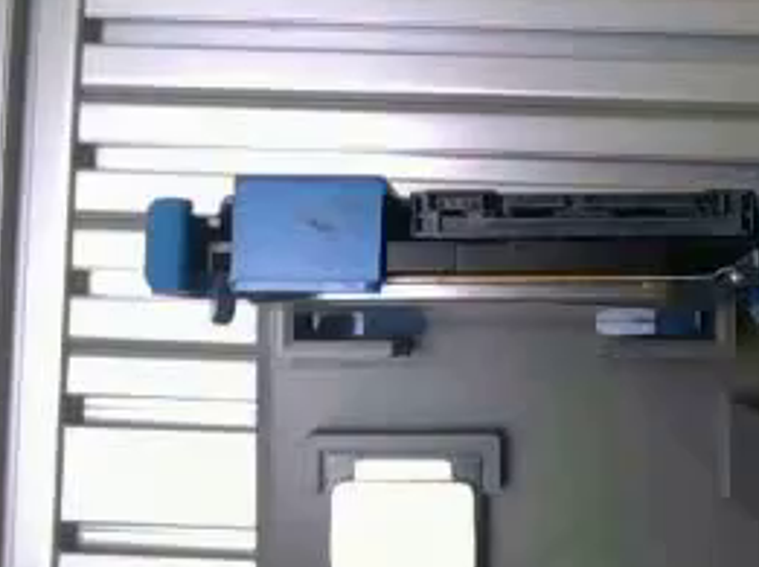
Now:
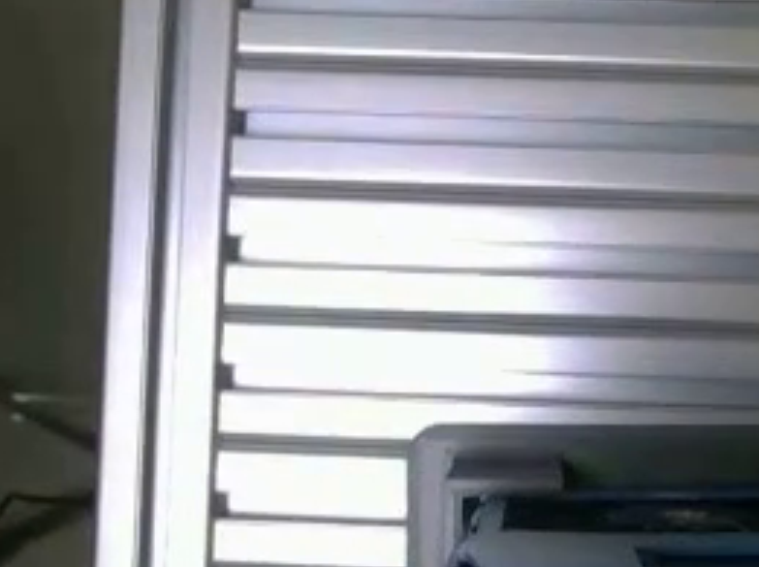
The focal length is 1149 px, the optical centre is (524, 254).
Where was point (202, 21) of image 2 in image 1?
out of view
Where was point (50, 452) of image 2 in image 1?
hidden
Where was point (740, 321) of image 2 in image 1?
[590, 97]
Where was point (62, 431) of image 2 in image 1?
hidden
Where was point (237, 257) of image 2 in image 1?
[95, 41]
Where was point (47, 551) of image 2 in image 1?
hidden
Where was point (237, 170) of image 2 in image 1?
out of view
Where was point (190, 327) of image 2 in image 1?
[48, 108]
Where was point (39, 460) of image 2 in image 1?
out of view
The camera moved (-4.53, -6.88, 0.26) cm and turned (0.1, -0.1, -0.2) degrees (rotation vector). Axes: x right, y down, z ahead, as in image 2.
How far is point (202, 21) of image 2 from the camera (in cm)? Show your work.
In image 1: out of view, so can't triangulate
Estimated depth ≈ 36.3 cm
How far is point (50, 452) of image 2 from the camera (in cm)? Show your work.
In image 1: hidden, so can't triangulate
Estimated depth ≈ 119.1 cm
